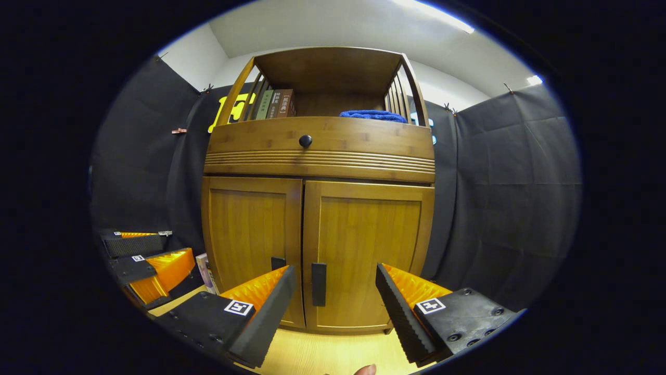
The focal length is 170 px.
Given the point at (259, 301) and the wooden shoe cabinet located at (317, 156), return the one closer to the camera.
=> the point at (259, 301)
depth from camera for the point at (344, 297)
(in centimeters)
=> 32.1 centimetres
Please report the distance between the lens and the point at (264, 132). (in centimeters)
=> 33.8 centimetres
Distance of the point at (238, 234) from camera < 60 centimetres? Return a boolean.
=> true
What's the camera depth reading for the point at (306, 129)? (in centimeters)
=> 33.8 centimetres
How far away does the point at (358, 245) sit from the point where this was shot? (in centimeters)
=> 32.1 centimetres
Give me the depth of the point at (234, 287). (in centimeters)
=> 33.3 centimetres
